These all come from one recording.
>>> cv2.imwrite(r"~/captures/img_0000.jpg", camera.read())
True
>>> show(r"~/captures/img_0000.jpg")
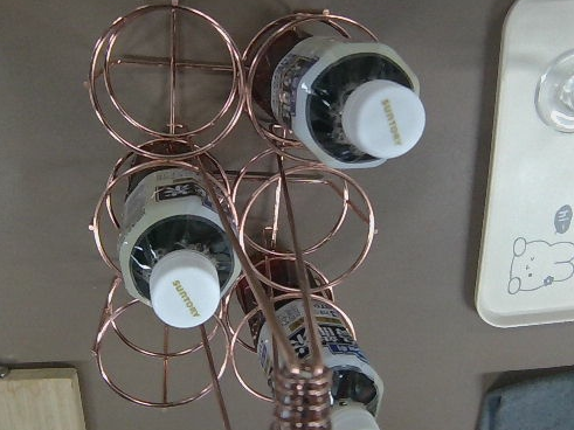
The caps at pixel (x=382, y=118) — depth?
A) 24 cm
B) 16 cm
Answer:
A
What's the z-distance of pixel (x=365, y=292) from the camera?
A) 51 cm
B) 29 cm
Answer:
A
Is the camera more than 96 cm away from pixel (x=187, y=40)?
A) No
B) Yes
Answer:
A
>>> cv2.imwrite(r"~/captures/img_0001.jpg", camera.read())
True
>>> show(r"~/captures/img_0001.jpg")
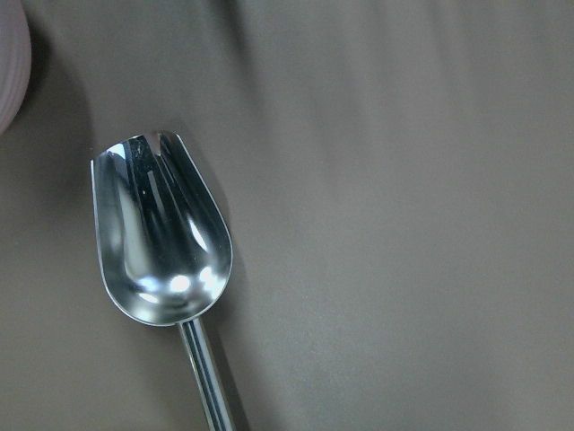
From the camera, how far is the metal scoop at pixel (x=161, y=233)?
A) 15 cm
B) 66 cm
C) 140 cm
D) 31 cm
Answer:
D
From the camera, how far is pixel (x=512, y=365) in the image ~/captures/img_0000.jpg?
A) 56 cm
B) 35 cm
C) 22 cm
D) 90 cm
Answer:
A
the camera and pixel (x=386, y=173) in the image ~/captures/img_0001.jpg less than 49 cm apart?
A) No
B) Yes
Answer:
B
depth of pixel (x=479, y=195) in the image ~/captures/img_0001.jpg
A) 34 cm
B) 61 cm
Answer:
A
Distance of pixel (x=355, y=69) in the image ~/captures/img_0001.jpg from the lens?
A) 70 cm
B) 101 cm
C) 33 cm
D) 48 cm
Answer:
C
